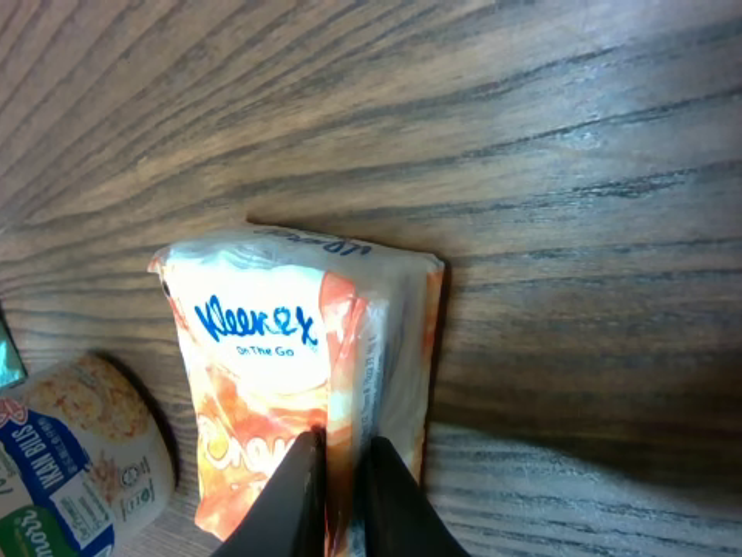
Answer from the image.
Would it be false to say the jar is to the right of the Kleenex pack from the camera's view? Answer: yes
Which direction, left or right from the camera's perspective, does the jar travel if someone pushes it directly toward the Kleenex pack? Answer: right
